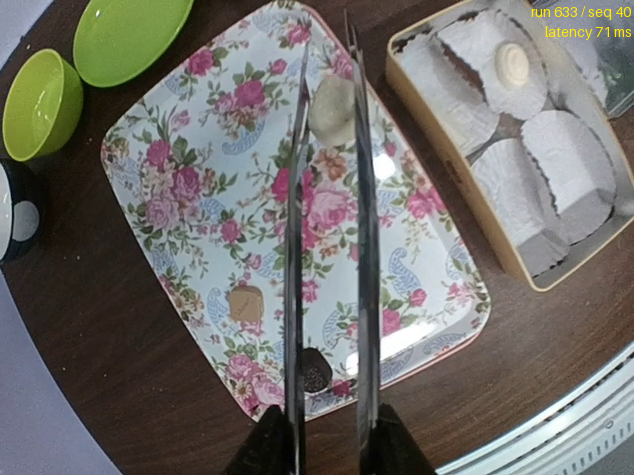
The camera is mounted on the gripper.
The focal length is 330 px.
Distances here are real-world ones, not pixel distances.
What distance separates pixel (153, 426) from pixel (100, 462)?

0.151 m

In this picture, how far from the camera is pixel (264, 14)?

0.213 m

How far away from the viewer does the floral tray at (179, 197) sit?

0.251 m

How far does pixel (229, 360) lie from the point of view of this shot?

0.261 m

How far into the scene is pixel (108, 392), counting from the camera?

0.298 m

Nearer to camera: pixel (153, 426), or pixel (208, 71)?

Pixel (208, 71)

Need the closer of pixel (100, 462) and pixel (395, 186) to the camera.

Pixel (395, 186)

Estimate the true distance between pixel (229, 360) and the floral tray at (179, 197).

0.141 m

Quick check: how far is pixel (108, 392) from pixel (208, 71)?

0.347 m

